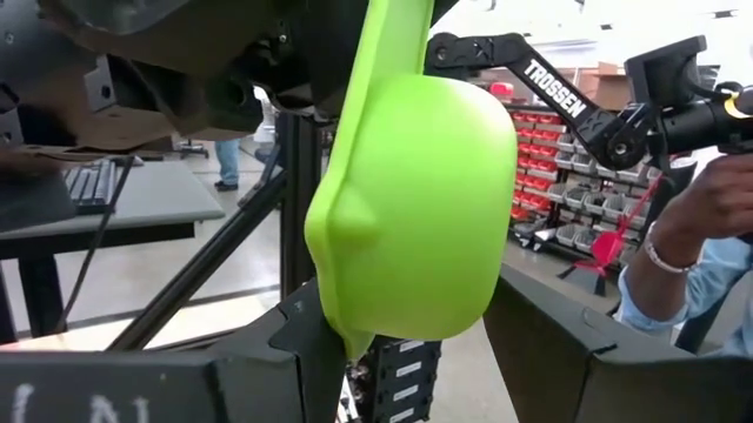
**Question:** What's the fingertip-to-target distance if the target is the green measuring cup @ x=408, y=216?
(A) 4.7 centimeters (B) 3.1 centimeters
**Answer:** A

